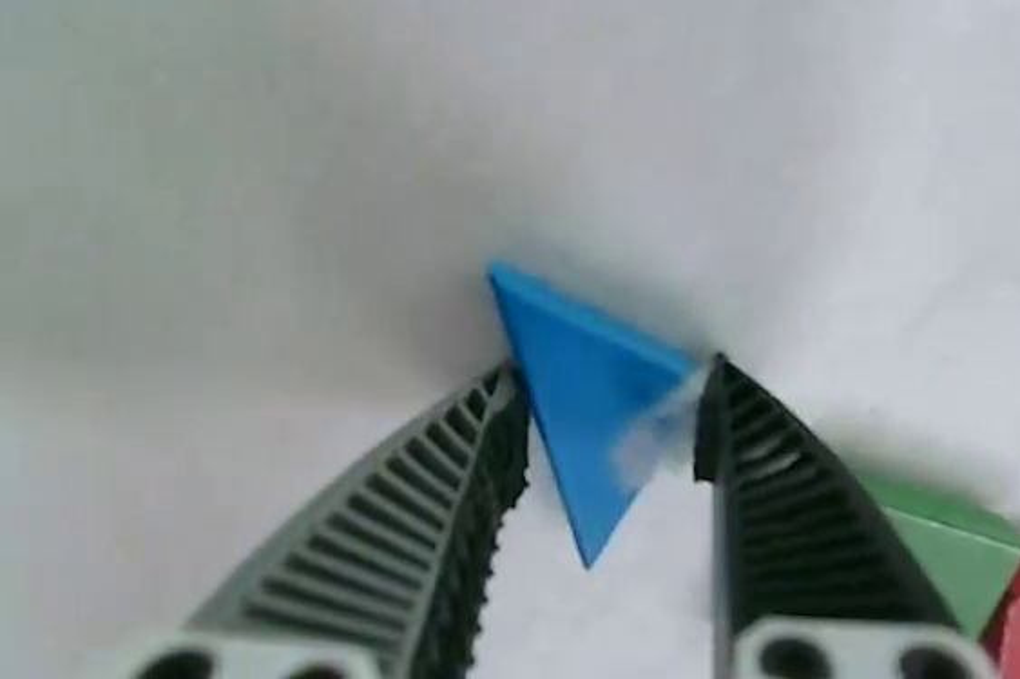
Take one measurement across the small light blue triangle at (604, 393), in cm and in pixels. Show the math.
Actual size ≈ 2.5 cm
Edges: (534, 417), (694, 364)
Size in the image = √((694 - 534)² + (417 - 364)²) = 169 px
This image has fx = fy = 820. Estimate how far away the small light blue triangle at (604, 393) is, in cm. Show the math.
Distance from the camera = focal length · actual size / size in the image = 820 · 2.5 / 169 = 12.1 cm
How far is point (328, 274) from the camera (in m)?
0.118
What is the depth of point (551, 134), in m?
0.112
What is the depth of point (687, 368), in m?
0.125
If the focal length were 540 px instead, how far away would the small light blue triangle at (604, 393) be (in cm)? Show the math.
Distance from the camera = focal length · actual size / size in the image = 540 · 2.5 / 169 = 8.0 cm
